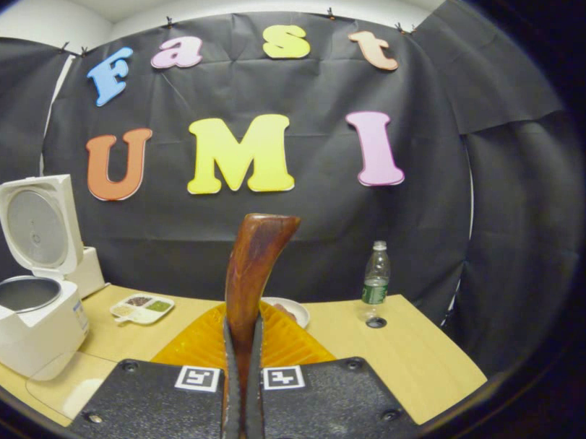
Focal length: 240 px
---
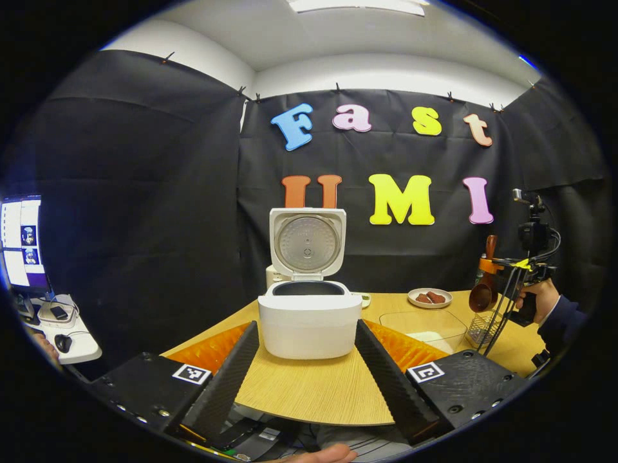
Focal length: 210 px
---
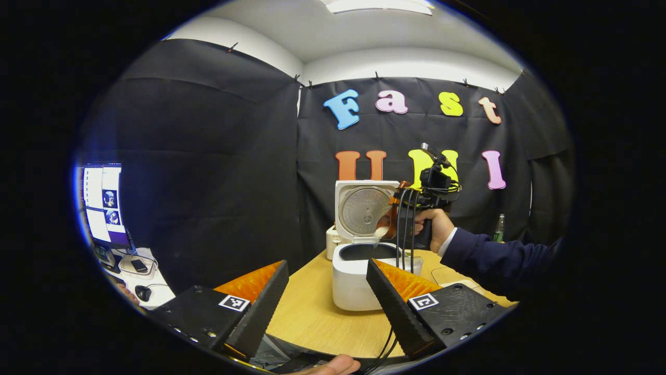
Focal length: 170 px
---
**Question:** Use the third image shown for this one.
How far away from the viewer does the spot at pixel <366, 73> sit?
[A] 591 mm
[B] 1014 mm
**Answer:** [B] 1014 mm

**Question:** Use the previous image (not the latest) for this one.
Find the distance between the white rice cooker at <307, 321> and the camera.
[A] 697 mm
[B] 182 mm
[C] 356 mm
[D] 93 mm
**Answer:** [C] 356 mm

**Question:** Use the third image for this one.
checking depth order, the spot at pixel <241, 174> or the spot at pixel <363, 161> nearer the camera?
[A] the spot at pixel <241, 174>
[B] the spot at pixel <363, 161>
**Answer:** [A] the spot at pixel <241, 174>

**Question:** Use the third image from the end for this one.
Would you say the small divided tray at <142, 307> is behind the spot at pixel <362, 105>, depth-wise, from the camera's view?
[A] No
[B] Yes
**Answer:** [A] No

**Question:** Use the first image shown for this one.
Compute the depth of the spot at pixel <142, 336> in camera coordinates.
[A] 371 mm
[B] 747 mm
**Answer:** [A] 371 mm

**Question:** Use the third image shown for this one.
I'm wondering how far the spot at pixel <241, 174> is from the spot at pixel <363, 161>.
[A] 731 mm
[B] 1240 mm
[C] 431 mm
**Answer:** [A] 731 mm

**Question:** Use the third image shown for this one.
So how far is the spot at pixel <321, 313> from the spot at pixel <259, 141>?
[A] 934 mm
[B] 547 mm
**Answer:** [A] 934 mm

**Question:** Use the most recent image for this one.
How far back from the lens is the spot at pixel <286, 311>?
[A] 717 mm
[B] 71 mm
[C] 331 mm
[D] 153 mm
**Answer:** [C] 331 mm

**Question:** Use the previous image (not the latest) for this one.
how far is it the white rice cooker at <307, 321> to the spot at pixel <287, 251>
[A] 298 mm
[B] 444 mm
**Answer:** [A] 298 mm

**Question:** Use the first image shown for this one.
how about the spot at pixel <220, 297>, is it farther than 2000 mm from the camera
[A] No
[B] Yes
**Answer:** [A] No

